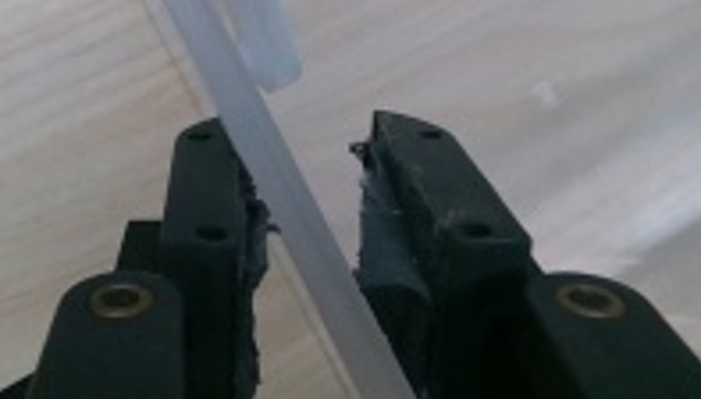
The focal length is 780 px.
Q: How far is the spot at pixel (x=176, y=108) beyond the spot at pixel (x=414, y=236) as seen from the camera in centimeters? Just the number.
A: 8.6
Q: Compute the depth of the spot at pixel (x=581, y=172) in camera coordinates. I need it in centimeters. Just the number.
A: 19.1
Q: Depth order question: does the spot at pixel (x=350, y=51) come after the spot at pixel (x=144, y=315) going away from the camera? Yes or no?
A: Yes
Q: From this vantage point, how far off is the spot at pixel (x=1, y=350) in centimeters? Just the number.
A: 16.5
